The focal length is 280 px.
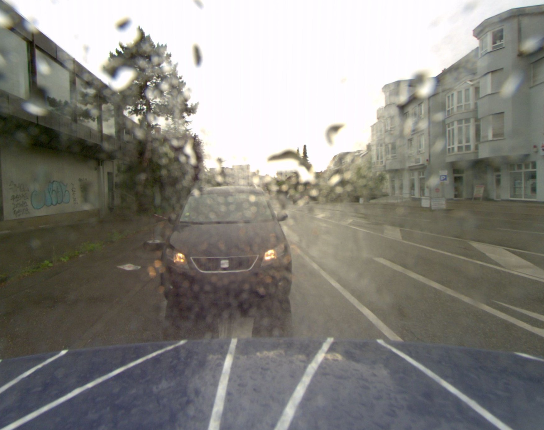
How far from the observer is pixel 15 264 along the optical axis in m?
5.76

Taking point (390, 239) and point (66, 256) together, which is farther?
point (390, 239)

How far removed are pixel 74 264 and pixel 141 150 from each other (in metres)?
14.7

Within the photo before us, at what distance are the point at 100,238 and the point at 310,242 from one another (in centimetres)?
731

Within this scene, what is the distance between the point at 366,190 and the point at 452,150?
694 inches

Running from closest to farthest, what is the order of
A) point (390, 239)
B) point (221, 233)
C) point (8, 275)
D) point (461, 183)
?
point (221, 233), point (8, 275), point (390, 239), point (461, 183)

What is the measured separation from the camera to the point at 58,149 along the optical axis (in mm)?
10629

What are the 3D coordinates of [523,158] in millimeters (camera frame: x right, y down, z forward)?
(15872, -3712, 20328)

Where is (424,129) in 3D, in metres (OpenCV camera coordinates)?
(13.06, -7.54, 26.33)

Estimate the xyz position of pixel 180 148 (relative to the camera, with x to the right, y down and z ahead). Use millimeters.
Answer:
(-9371, -6722, 27389)

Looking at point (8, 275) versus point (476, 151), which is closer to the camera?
point (8, 275)

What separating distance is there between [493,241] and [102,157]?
17.0 m

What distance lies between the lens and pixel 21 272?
5.21m

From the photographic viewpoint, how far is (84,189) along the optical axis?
559 inches

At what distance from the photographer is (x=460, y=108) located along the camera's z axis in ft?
74.4

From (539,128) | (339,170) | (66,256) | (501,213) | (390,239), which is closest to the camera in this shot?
(66,256)

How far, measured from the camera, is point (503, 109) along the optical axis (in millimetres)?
19769

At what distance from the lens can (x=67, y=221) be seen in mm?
12721

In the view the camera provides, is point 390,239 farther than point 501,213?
No

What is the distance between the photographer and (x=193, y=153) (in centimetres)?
2774

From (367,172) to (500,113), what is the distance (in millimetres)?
20809

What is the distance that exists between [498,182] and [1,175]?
29686 mm

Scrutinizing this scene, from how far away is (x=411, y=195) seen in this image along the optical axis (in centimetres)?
3018
